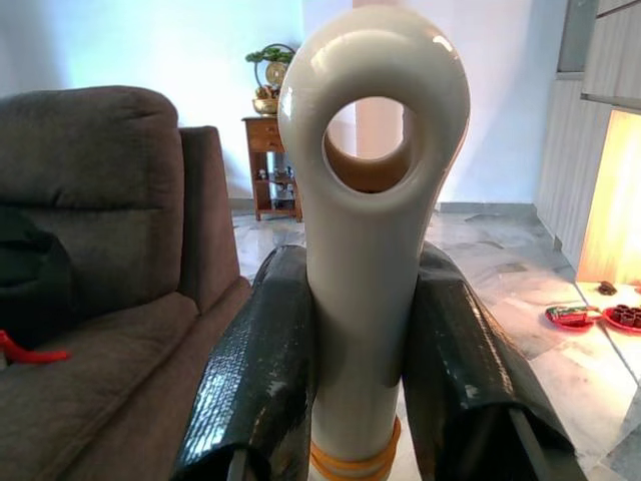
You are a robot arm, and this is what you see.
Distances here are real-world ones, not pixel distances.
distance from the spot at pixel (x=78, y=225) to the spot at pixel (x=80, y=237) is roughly 2.7cm
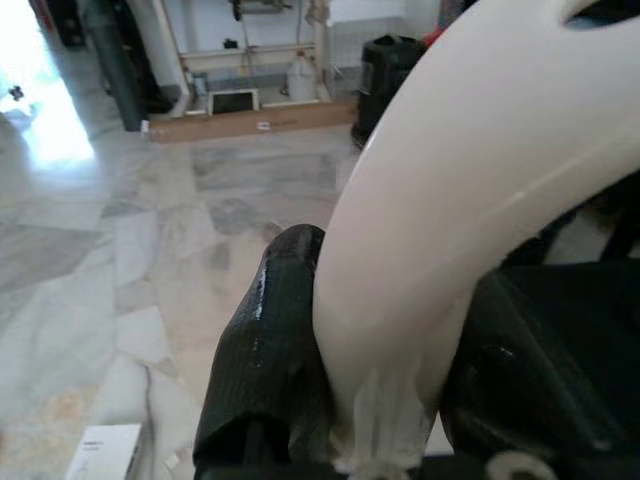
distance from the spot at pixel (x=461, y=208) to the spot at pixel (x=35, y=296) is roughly 130.0cm
